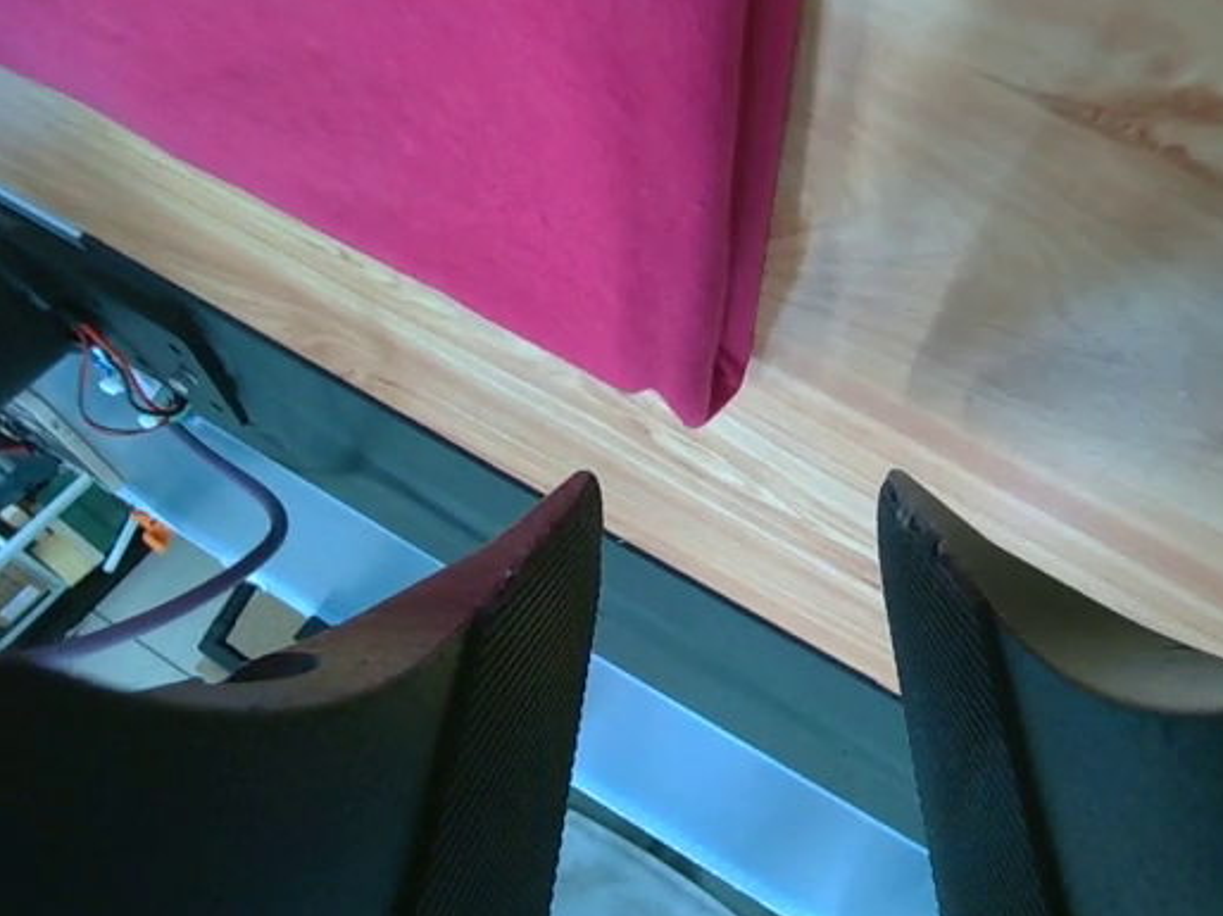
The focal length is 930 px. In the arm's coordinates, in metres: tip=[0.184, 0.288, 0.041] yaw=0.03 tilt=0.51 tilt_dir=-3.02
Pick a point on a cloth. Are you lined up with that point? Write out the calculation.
Cloth: pixel (481, 34)
Where the gripper would land: (821, 367)
Offset right in the image ≈ -0.052 m
Offset up in the image ≈ 0.058 m
Image right, in the arm's axes = (cos(yaw), sin(yaw)) = (cos(0.03), sin(0.03)) = (1.000, 0.030)
Image up, in the arm's axes = (-sin(yaw), cos(yaw)) = (-0.030, 1.000)
Move = offset right * image right + offset up * image up = -0.052 * (1.000, 0.030) + 0.058 * (-0.030, 1.000) = (-0.054, 0.056) m
Goal = tip + move = (0.184, 0.288) + (-0.054, 0.056) = (0.130, 0.344) m
Length of the move = sqrt((-0.054)^2 + 0.056^2) = 0.078 m
Lined up (within 0.02 m)? 0.078 >= 0.02, so no
